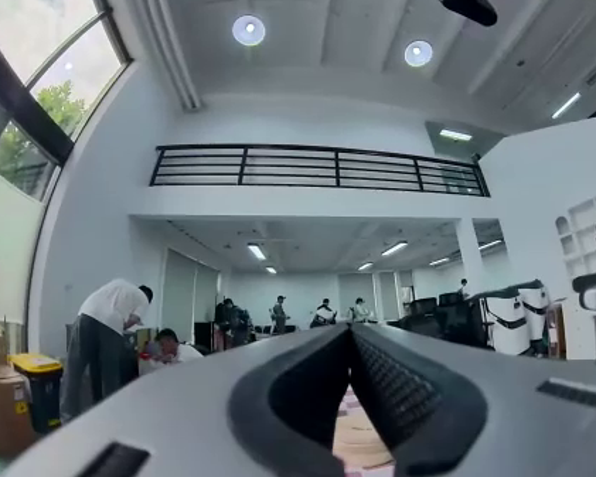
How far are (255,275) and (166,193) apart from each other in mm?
4465

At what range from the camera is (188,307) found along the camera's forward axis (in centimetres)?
515.7

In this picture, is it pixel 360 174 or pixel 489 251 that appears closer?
pixel 360 174

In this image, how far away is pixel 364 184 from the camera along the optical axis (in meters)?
3.43

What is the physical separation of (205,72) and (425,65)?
5212mm

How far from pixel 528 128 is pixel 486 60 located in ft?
10.46

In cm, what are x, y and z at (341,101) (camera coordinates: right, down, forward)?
(79.3, -276.5, 371.2)

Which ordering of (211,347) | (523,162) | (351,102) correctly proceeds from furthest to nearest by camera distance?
(211,347) → (351,102) → (523,162)

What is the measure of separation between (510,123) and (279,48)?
679.3cm

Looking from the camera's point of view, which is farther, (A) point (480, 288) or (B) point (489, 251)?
(B) point (489, 251)

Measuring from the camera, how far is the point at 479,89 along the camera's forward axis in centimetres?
371.6

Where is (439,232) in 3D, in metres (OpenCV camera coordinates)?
(3.277, -0.080, 4.285)

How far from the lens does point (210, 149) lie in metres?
3.46

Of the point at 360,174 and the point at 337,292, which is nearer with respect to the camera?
the point at 360,174

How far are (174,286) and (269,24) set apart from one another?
18.927ft

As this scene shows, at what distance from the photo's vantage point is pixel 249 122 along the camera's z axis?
373.3 cm

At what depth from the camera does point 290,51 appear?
3695 millimetres

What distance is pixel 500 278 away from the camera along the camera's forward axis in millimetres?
4598

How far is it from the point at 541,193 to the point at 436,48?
4004 mm

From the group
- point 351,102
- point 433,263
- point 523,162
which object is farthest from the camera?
point 433,263

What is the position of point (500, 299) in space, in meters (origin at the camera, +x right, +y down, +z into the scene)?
(2.444, 0.844, 1.893)

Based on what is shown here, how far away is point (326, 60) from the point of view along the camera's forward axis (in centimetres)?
392.8

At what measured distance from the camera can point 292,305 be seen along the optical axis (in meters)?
6.84
